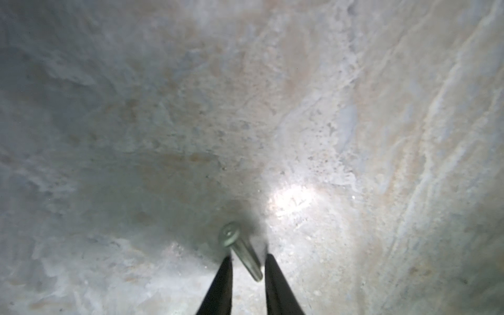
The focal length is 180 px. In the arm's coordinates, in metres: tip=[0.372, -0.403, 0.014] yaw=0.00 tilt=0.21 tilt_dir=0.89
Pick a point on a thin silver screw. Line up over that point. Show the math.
Thin silver screw: pixel (241, 252)
Spot straight below the gripper: (249, 258)
Gap right in the picture ≈ -0.004 m
Gap up in the picture ≈ 0.007 m
Picture right, in the arm's axes = (cos(yaw), sin(yaw)) = (cos(0.00), sin(0.00)) = (1.000, 0.000)
Picture up, in the arm's axes = (-sin(yaw), cos(yaw)) = (0.000, 1.000)
Move = gap right * picture right + gap up * picture up = -0.004 * (1.000, 0.000) + 0.007 * (0.000, 1.000) = (-0.004, 0.007) m
Goal = tip + move = (0.372, -0.403) + (-0.004, 0.007) = (0.368, -0.396) m
Length of the move = sqrt((-0.004)^2 + 0.007^2) = 0.008 m
Lined up before moving (within 0.02 m)? 0.008 < 0.02, so yes
